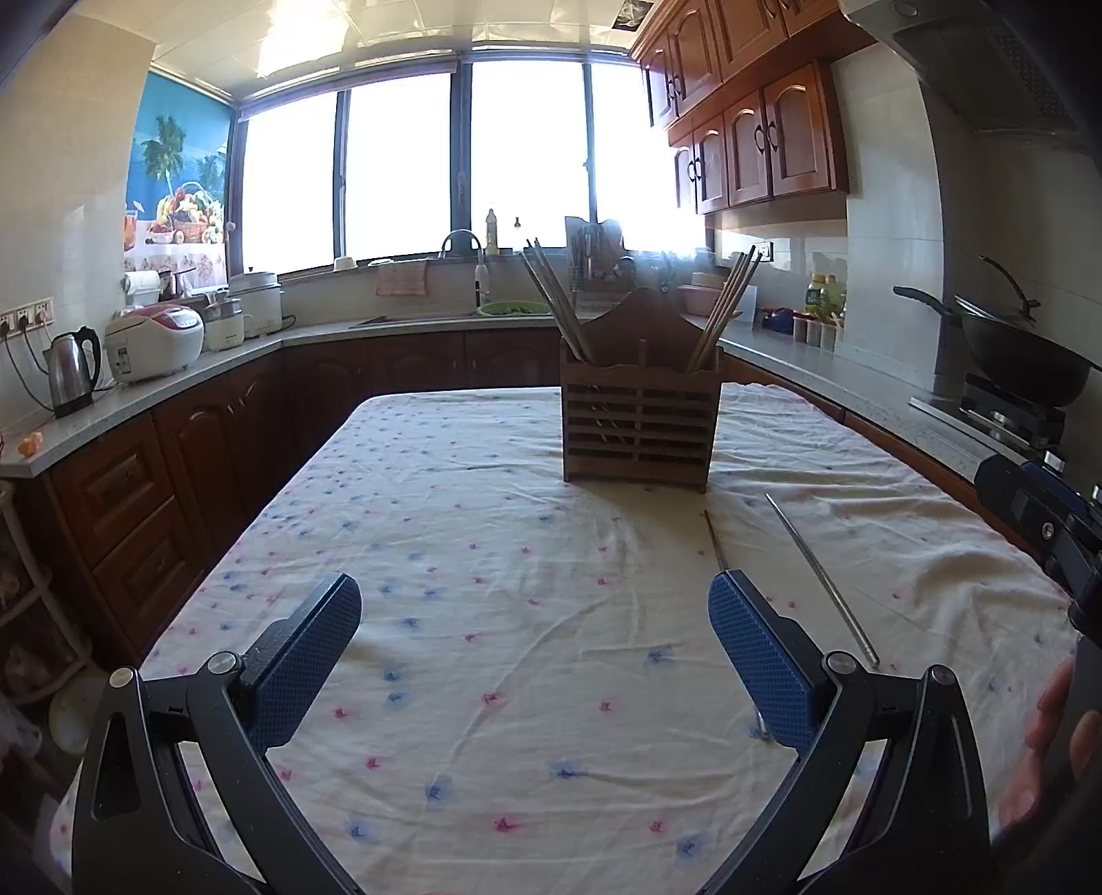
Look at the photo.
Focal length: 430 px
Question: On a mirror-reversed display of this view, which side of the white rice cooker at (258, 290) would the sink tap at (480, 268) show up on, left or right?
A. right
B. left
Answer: B.

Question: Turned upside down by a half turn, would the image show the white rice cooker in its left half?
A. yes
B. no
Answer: B.

